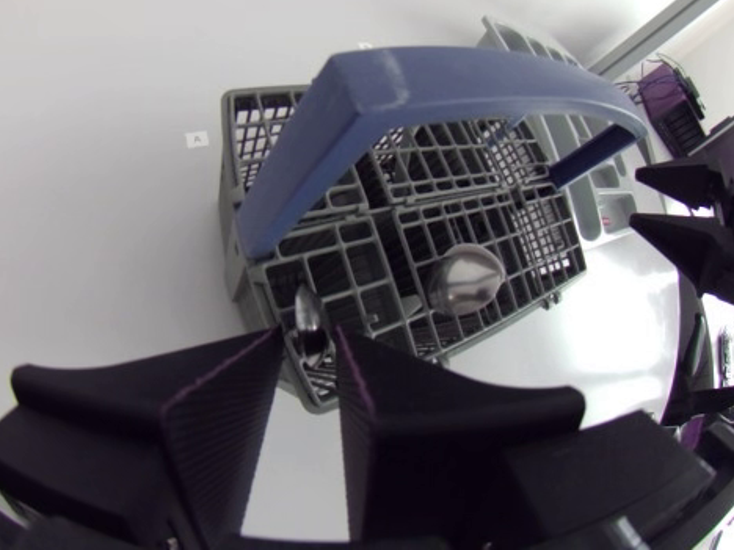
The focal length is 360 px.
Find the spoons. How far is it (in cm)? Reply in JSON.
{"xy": [472, 276], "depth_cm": 14.1}
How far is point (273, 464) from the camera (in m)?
0.21
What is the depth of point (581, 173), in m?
0.19
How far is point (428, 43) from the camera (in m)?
0.42
